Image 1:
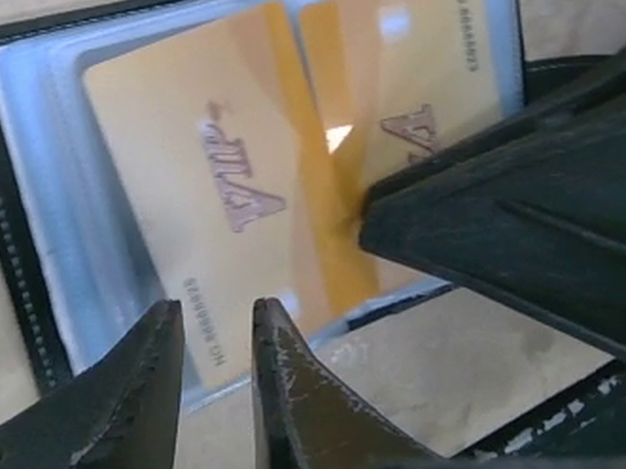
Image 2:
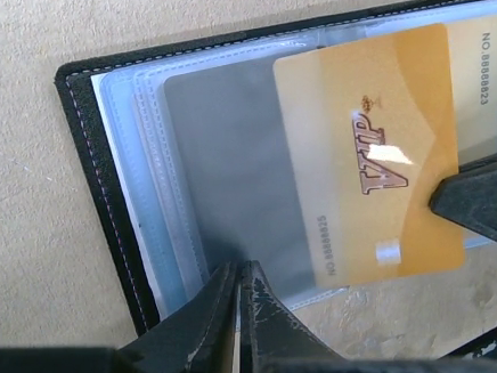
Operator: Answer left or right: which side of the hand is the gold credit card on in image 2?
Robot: Right.
